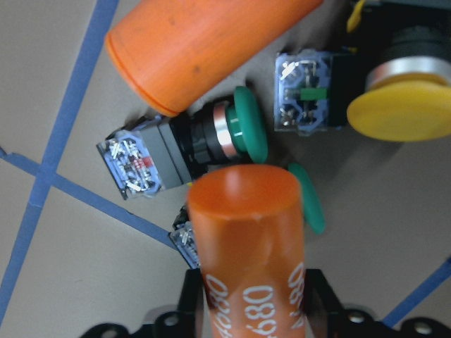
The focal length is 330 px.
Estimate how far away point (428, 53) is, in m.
0.104
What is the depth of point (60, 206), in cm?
21.1
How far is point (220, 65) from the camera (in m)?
0.131
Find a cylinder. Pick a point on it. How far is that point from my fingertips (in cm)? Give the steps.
Where the fingertips would meet: pixel (252, 287), depth: about 16.0 cm
Cylinder: pixel (244, 207), depth: about 11.6 cm
Ahead = object depth - fingertip depth = 11.6 - 16.0 = -4.4 cm
Right of the fingertips: about -0.6 cm
Down from the fingertips: about -4.4 cm
Straight-line distance = sqrt(ahead^2 + right^2 + down^2) = sqrt((-4.4)^2 + (-0.6)^2 + (-4.4)^2) = 6.3 cm
